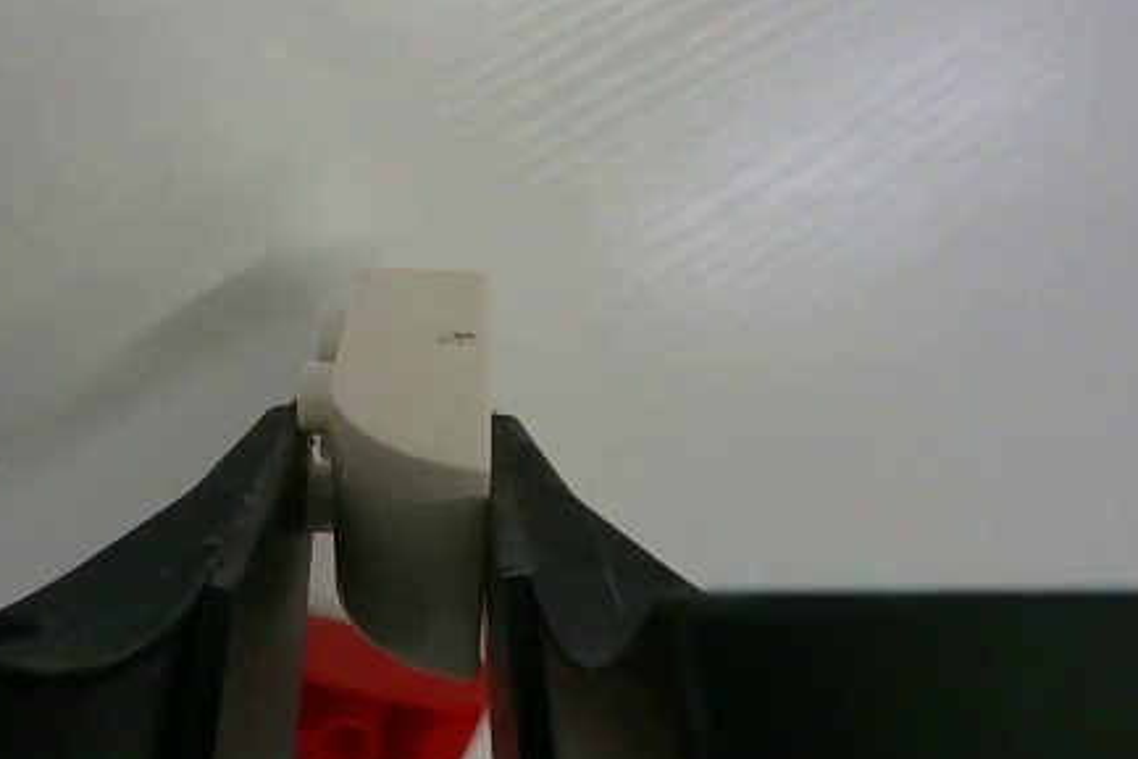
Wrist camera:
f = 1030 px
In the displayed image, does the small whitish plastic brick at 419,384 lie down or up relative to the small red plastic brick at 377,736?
Up
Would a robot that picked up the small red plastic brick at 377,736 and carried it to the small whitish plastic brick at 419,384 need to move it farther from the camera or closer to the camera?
Closer
